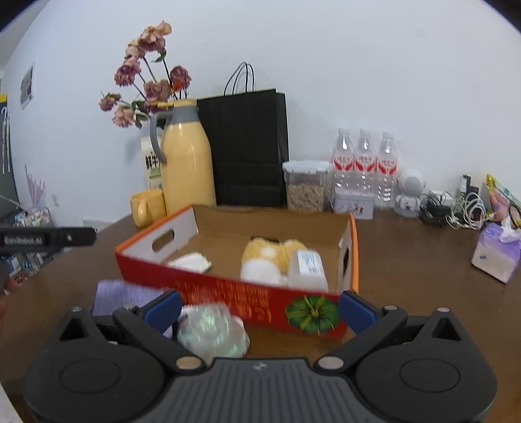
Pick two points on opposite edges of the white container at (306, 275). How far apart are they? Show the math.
True span ~ 4.1 cm
Opposite edges: (288, 268), (324, 271)
Span in the image = sqrt((324 - 288)**2 + (271 - 268)**2) = 36 px
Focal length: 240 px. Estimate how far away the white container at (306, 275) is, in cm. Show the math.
Distance = focal length * true span / span in the image = 240 * 4.1 / 36 = 27.3 cm
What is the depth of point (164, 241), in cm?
42.7
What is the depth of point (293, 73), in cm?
59.1
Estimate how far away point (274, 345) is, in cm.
24.9
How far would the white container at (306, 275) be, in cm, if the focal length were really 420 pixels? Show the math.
Distance = focal length * true span / span in the image = 420 * 4.1 / 36 = 47.8 cm
